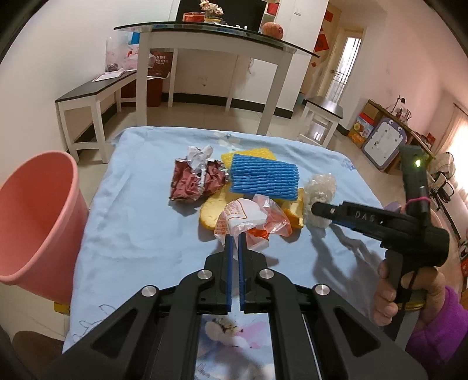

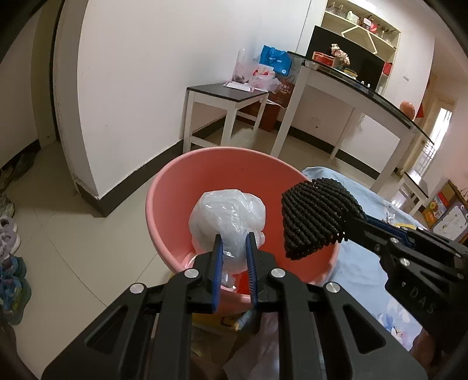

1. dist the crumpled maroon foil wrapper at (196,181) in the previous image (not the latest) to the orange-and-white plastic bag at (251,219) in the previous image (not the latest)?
~9.2 cm
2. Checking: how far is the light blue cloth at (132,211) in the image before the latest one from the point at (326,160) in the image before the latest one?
~37.8 cm
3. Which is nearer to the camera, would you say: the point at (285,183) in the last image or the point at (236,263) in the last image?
the point at (236,263) in the last image
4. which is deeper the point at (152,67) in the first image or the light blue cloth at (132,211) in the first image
the point at (152,67) in the first image
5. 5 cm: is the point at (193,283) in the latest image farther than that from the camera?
yes
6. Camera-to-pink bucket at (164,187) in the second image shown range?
~19.3 cm
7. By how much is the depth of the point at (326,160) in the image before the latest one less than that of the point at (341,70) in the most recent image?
66.3 cm
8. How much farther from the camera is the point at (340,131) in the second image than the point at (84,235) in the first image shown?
149.6 cm
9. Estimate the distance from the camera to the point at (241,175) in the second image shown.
~28.3 cm
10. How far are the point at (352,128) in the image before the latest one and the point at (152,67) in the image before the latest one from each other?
~272.0 cm
